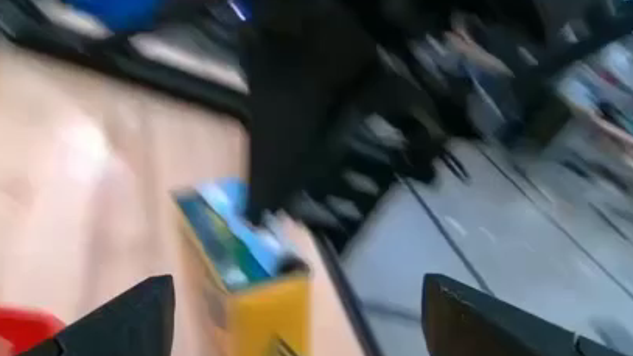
Looking through the camera, point (178, 333) is about 29.0 centimeters away.
From the camera's viewpoint, the farther of point (238, 286) and point (472, 232) is point (472, 232).
Of point (456, 230) and point (297, 123), the shallower in depth is point (297, 123).
